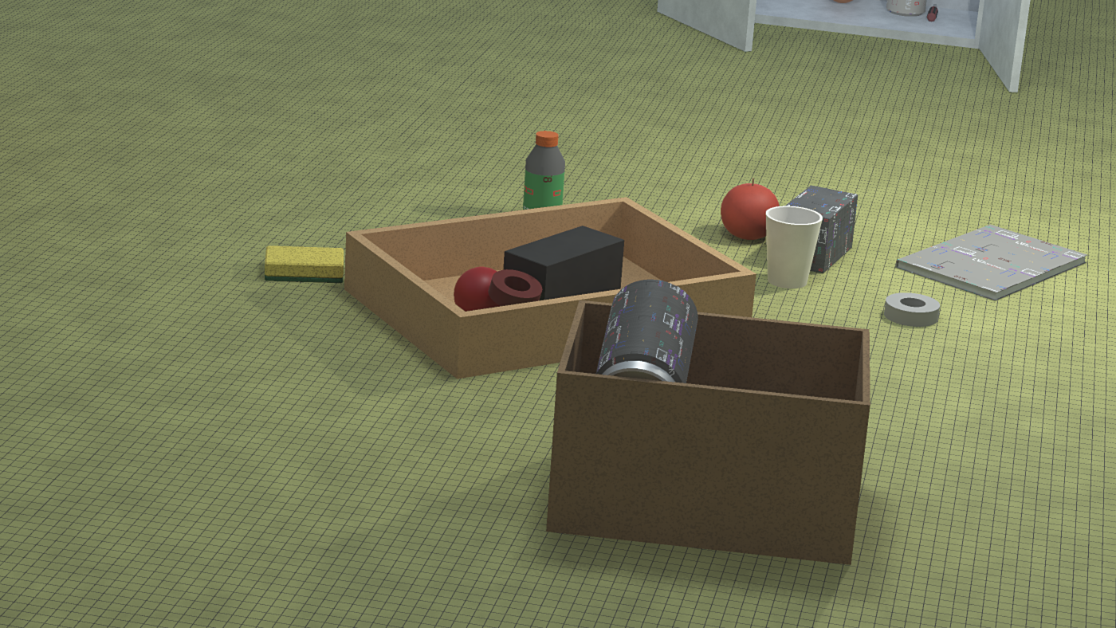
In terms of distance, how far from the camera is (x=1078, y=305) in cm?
306.4

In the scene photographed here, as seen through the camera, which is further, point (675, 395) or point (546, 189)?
point (546, 189)

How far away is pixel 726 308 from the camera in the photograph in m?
2.875

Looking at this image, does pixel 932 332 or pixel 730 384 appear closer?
pixel 730 384

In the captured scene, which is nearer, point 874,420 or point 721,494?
point 721,494

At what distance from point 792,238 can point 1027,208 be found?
551 millimetres

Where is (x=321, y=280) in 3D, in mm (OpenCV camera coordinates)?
(-292, -42, 2967)

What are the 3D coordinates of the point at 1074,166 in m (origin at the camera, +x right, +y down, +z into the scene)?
(0.778, -0.222, 3.624)

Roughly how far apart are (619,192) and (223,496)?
1.118 metres

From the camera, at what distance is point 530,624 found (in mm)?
2192

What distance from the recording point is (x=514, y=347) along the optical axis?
2.738 m

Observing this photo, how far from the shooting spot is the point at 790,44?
4197 millimetres

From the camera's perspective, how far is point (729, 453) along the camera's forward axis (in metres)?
2.317

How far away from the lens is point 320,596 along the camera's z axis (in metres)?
2.216

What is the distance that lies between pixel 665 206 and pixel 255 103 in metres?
0.715

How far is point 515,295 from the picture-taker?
2790mm

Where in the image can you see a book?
(992,261)

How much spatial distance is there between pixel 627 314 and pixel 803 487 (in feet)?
0.794

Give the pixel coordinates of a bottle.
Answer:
(544, 173)
